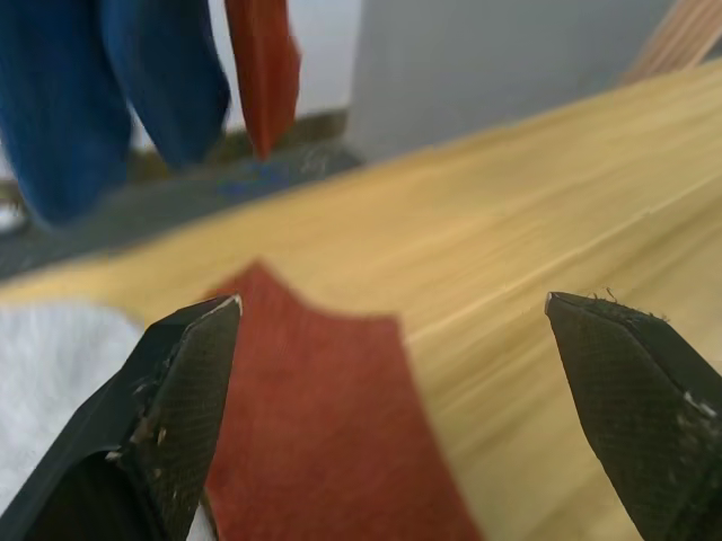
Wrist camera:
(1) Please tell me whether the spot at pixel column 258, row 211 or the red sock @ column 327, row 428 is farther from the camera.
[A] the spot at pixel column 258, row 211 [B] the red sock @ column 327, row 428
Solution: A
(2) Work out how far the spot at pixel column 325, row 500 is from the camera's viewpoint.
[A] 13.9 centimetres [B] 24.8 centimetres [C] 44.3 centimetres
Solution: A
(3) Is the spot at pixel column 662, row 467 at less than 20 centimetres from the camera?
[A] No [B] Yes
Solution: B
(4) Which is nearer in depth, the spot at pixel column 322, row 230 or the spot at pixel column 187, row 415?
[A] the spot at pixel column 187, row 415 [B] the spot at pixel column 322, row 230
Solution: A
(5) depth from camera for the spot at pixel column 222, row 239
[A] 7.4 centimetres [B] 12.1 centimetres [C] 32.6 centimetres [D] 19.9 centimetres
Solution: D
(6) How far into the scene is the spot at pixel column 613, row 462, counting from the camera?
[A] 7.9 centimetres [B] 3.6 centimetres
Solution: A
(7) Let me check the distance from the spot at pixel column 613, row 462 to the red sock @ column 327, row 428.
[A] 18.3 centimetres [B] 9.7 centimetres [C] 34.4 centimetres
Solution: B
